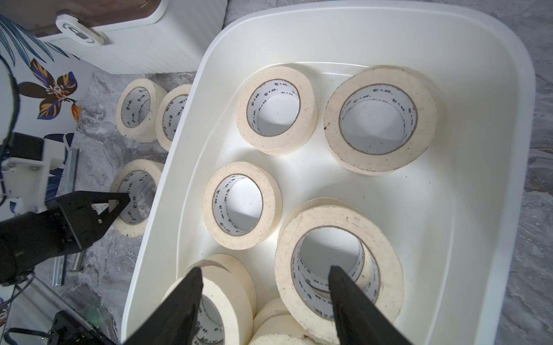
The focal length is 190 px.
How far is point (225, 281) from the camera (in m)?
0.237
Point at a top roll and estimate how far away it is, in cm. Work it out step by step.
Pixel: (131, 128)
Edge pixels: (132, 138), (146, 78)
Apparent size = √((146 - 132)² + (138 - 78)²) = 62 px
Real size ≈ 11.4 cm
Depth = focal length · real size / apparent size = 190 · 11.4 / 62 = 34.9 cm
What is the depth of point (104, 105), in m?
0.463
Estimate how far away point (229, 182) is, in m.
0.303
